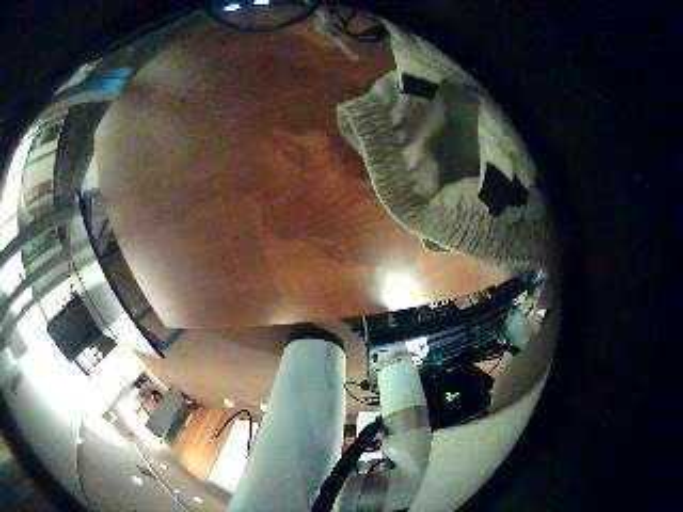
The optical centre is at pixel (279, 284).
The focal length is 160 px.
Input: Which one's nearer, the spot at x=336, y=190 or the spot at x=378, y=272?
Output: spot at x=336, y=190
Input: Is the spot at x=225, y=267 or is the spot at x=359, y=267 the farther one from the camera?
Output: spot at x=225, y=267
Input: Distance from the spot at x=359, y=267 to the spot at x=378, y=272, in cm? Digits only.
Output: 2.4
Input: Which one is deeper in the image, the spot at x=237, y=393 or the spot at x=336, y=387?
Output: spot at x=237, y=393
Input: Distance of the spot at x=220, y=338 from the lens, in cm? Digits only.
Output: 164.3
Input: What is the distance between the spot at x=336, y=387 and the spot at x=237, y=393, measured point to point, in cm? Digits only.
Output: 227.3
Input: Checking: how far is the spot at x=225, y=267 from the spot at x=220, y=338, in cm? Digits only.
Output: 164.4
